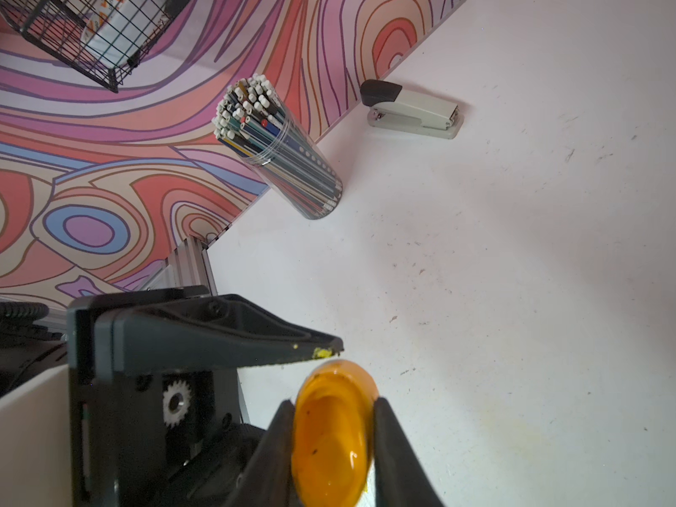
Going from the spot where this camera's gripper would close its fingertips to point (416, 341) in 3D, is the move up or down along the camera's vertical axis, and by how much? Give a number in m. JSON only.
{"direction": "down", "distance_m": 0.042}

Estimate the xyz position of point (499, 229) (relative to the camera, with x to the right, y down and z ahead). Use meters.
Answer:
(0.182, -0.026, 0.321)

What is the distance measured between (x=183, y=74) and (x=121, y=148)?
0.490 ft

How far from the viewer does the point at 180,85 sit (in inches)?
17.12

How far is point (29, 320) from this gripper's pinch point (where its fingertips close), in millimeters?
177

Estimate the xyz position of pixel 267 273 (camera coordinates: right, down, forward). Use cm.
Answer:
(-11.5, 3.1, 46.1)

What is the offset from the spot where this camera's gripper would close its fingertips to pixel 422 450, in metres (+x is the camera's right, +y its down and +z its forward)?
(0.083, 0.131, 0.186)

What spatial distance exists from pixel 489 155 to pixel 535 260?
0.138 m

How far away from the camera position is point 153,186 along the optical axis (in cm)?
51.0

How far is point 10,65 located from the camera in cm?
34.7

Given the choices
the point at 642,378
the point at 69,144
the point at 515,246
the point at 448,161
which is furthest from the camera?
the point at 69,144

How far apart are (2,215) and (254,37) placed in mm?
469

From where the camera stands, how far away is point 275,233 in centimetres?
48.6

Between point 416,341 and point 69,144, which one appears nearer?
point 416,341

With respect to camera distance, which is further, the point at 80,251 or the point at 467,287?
the point at 80,251

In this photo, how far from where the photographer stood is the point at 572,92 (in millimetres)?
338

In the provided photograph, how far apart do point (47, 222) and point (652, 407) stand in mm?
787

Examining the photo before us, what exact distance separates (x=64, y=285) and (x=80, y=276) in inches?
1.21

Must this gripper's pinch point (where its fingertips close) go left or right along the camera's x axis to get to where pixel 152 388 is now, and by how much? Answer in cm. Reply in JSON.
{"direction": "left", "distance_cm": 7.6}

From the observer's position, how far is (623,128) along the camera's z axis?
300mm

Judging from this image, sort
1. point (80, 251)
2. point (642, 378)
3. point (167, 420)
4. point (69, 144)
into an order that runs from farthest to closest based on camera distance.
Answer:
1. point (80, 251)
2. point (69, 144)
3. point (642, 378)
4. point (167, 420)

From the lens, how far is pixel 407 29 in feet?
1.732

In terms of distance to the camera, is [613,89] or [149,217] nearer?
[613,89]

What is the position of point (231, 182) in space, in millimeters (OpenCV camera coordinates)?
(-214, -132, 569)

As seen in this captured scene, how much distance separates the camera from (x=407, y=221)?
0.378m

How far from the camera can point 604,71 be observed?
0.330 m

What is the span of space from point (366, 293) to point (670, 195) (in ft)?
1.005
